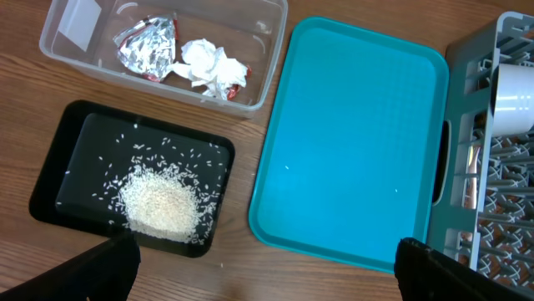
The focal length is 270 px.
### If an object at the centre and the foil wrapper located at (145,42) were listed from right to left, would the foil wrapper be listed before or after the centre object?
after

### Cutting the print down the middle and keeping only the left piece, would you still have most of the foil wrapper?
yes

